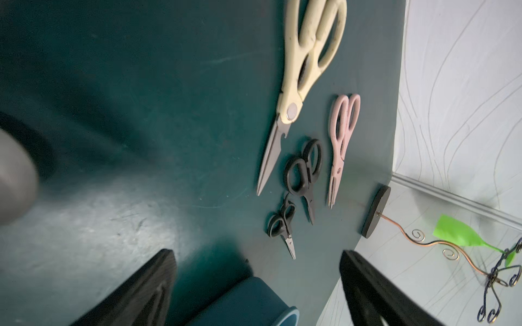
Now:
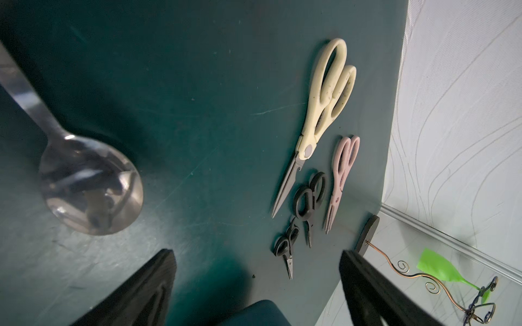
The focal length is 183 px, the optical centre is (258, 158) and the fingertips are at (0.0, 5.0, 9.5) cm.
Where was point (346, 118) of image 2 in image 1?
[341, 74]
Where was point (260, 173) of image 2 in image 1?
[232, 143]
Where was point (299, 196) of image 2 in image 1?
[290, 168]
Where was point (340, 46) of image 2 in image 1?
out of view
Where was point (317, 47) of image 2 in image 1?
out of view
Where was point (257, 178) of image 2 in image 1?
[229, 149]
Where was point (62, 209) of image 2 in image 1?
out of view
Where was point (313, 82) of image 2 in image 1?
[287, 17]
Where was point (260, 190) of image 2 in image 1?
[237, 163]
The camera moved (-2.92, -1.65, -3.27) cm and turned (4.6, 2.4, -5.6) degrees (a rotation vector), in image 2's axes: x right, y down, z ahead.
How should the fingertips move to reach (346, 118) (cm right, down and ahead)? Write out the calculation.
In image 1: (341, 74)
Lens distortion: small, but non-square pixels can throw off triangulation
Depth by eye ≈ 27.1 cm
Right of the camera ≈ 13.0 cm
Down from the camera ≈ -5.6 cm
From the fingertips = (right, down, depth) − fingertips = (13.0, -5.6, 27.1) − (0.0, 5.0, 9.5) = (13.0, -10.6, 17.6) cm
Would the fingertips close on that exact spot? no
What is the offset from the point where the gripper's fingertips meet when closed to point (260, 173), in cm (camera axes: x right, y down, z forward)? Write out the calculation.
In image 1: (232, 143)
Lens distortion: small
With the camera's turn undone = (232, 143) rotated by (-4.6, -2.4, 5.6) degrees = (225, 155)
Disparity in x = 225 − 260 = -35 px
Pixels from centre = 225 − 258 = -33 px
Depth = (focal length × move right − pixels from centre × move ahead) ÷ disparity = (183 × (-2.92) − (-33) × (-3.27)) ÷ (-35) = (-534.36 − 107.91) ÷ (-35) = -642.27 ÷ (-35) = 18.4 cm
Right of the camera = (x − centre x) × depth ÷ focal length = (260 − 258) × 18.4 ÷ 183 = 0.2 cm
Down from the camera = (y − centre y) × depth ÷ focal length = (173 − 158) × 18.4 ÷ 183 = 1.5 cm
From the fingertips = (right, down, depth) − fingertips = (0.2, 1.5, 18.4) − (0.0, 5.0, 9.5) = (0.2, -3.5, 8.9) cm
Would the fingertips close on that exact spot? no
